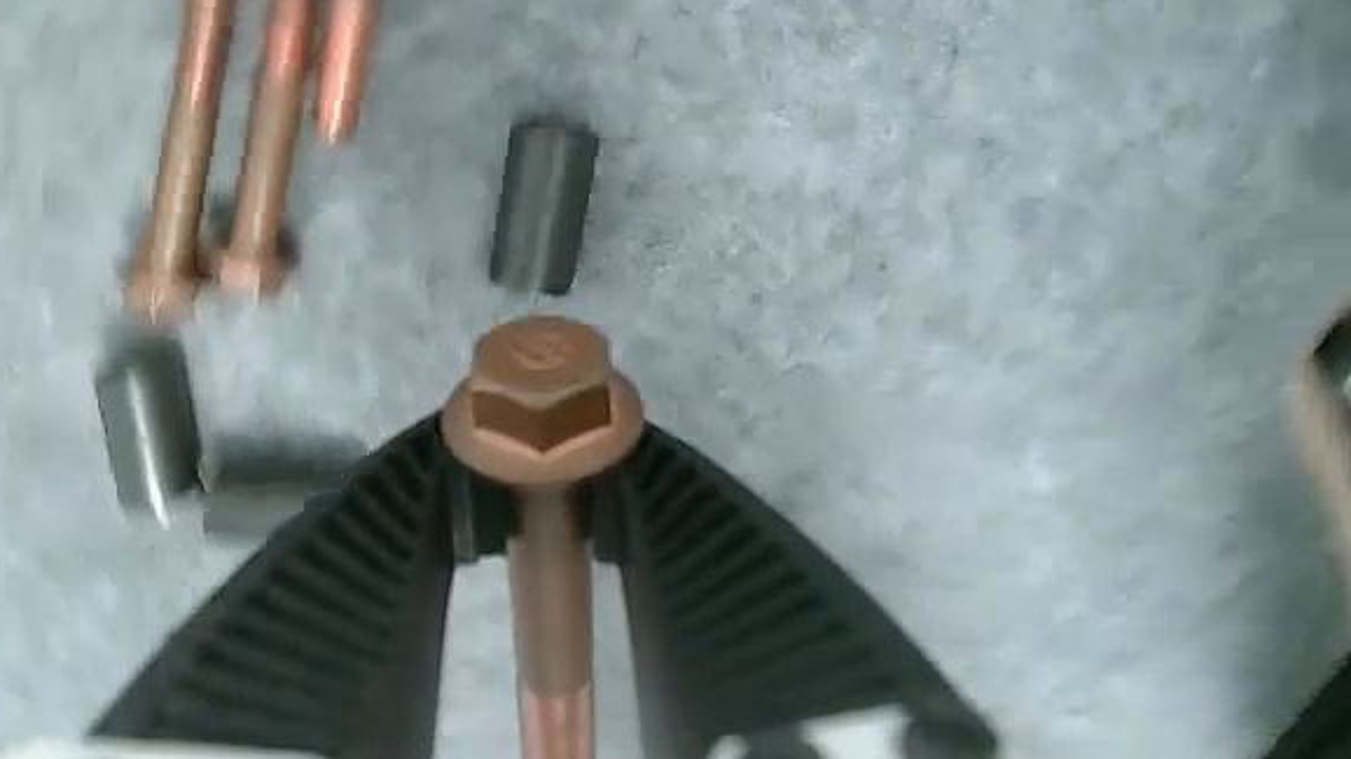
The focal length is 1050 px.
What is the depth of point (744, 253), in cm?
22.5
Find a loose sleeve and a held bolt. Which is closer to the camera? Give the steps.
Loose sleeve: pixel (545, 206), depth ~ 20.9 cm
Held bolt: pixel (538, 416), depth ~ 10.6 cm
Comparison: 10.6 < 20.9
Answer: held bolt
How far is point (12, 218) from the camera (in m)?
0.23
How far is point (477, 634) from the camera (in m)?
0.25
